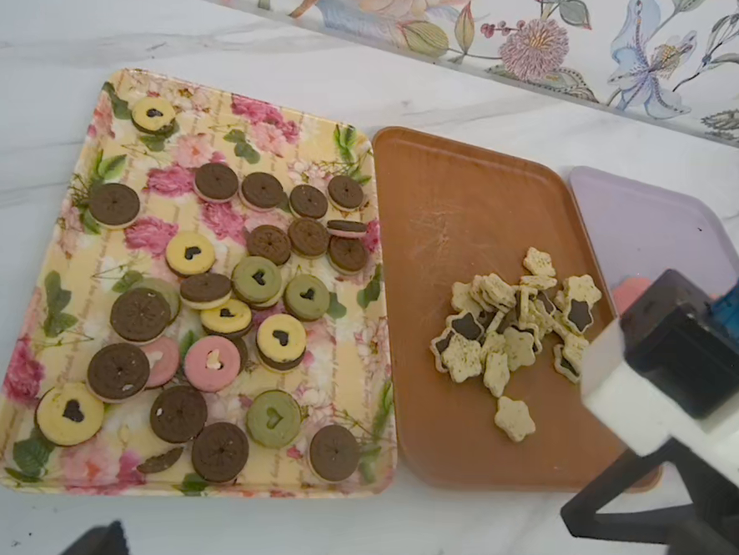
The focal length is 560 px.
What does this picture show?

It shows round sandwich cookies on a floral tray and star-shaped cookies on a brown tray, with part of a purple tray beside them on a white marbled surface.

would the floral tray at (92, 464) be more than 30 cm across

no

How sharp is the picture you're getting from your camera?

Slightly soft, but clear enough

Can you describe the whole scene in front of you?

Three trays sit on a white, grey-veined surface: a floral one scattered with round brown, yellow, green and pink cookies, a brown one with a pile of star-shaped cookies, and a purple one with something pink on it, partly hidden by a gripper. The black and white gripper reaches in from the right. Along the top edge is a white surface printed with flowers and leaves.

